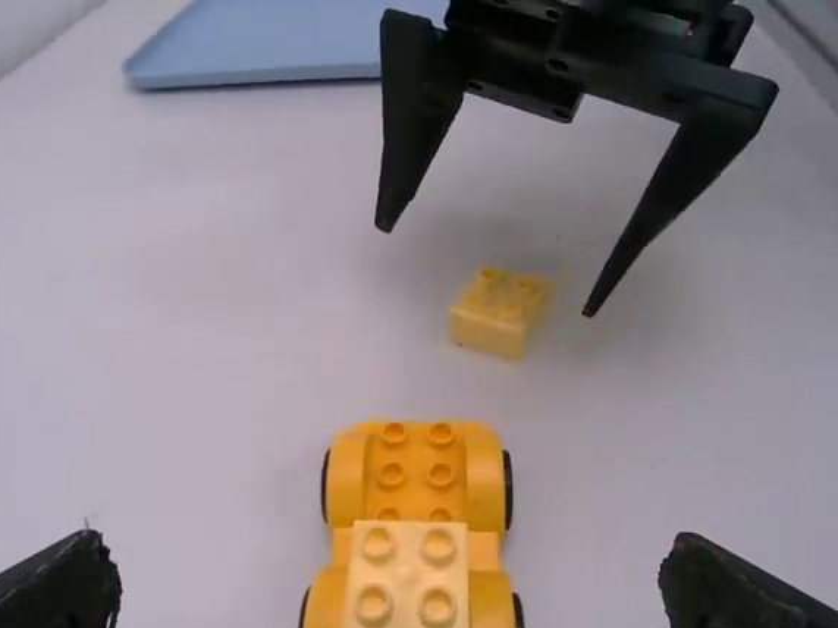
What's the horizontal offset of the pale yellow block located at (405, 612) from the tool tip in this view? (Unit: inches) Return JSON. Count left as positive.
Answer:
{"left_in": -0.2}
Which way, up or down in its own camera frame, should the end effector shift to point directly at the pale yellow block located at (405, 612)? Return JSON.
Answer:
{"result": "down"}
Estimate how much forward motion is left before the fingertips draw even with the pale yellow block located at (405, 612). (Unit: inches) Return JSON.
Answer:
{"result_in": 1.2}
